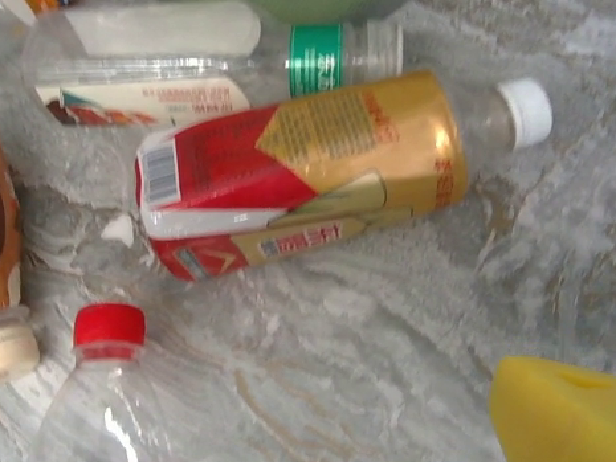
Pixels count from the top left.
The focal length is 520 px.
Prompt: To slip past the red-capped bottle @ x=109, y=404 without contact, should the gripper travel along the left or right part of the frame?
Response: right

Prompt: Would it be false to say the red-and-gold bottle @ x=311, y=171 is to the left of the red-capped bottle @ x=109, y=404 from the camera's view?
Response: yes

Prompt: If the green-banded bottle @ x=207, y=52 is tapped gently on its right side as the camera sees it, so it shifts a bit, are the red-and-gold bottle @ x=311, y=171 and the green-banded bottle @ x=207, y=52 closer together or further apart afterwards?
Response: further apart

